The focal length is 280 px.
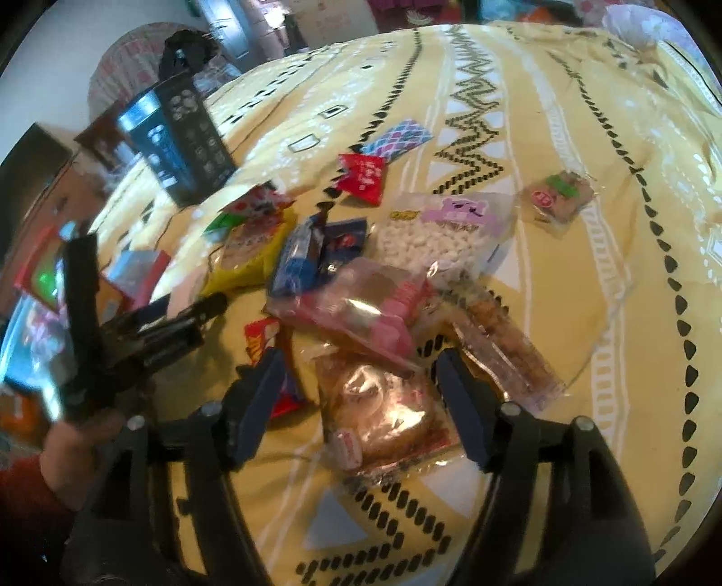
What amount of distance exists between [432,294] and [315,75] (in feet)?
2.14

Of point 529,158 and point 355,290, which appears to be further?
point 529,158

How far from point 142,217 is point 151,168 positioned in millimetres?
127

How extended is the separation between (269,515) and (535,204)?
0.912 ft

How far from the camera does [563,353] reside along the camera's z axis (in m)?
0.12

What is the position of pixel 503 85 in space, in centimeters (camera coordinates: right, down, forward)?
(22.4, -30.5, 29.3)

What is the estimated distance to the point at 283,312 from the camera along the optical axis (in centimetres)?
16.4

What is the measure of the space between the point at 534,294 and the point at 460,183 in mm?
118

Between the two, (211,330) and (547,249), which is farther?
(211,330)

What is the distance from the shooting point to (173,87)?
222 mm

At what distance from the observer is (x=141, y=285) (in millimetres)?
263

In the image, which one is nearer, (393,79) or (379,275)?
(379,275)

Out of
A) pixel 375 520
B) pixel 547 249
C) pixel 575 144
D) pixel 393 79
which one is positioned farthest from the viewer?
pixel 393 79

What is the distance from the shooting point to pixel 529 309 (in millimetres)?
143

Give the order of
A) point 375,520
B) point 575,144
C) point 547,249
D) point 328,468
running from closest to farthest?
point 375,520, point 328,468, point 547,249, point 575,144

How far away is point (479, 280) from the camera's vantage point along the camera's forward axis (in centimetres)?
16.2

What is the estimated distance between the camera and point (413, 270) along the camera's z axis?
6.58 inches

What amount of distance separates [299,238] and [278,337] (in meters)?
0.07

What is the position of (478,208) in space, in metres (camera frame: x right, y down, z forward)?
(0.079, -0.051, 0.163)

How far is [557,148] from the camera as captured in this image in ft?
0.68

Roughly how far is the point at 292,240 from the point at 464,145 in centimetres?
20.5

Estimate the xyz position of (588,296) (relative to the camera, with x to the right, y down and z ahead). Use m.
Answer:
(0.147, 0.006, 0.130)

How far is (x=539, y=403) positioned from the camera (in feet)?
0.34
